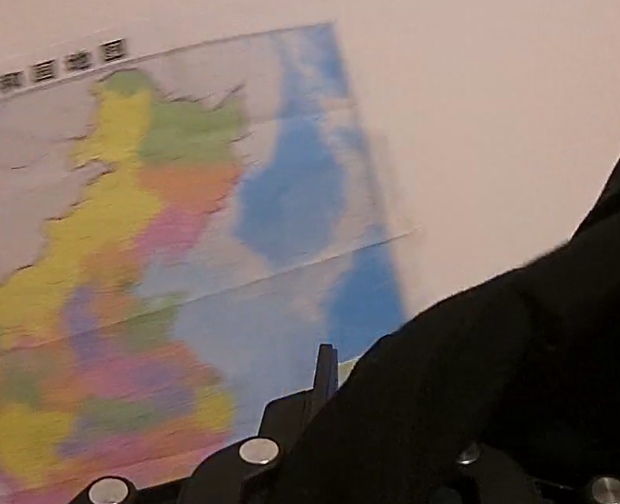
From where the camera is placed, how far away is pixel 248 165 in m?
0.610

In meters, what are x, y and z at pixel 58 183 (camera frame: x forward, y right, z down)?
(0.561, -0.323, -0.084)

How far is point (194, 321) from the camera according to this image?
1.924 ft

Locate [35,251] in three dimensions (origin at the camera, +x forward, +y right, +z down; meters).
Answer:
(0.556, -0.354, 0.002)

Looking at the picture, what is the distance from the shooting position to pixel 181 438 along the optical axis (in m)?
0.567

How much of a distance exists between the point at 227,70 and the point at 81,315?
1.196ft

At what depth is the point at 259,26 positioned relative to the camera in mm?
601

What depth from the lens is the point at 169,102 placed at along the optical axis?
588 millimetres

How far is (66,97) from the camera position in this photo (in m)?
0.554

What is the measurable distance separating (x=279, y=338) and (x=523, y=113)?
19.20 inches

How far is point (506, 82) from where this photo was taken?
0.669 metres

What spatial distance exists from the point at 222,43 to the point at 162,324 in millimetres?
368

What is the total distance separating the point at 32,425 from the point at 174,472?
200mm

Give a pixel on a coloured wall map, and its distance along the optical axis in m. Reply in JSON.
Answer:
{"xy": [53, 285], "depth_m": 0.560}

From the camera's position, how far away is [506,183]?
2.182 feet
